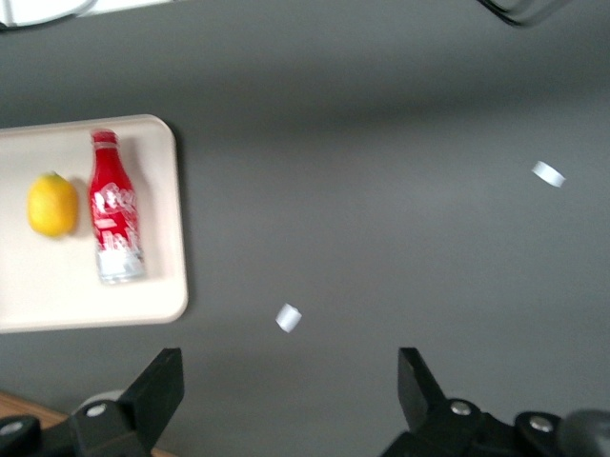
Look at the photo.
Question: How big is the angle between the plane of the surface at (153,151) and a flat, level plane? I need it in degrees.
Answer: 1

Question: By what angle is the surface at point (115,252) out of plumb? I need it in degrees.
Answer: 70

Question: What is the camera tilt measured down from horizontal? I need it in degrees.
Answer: 87

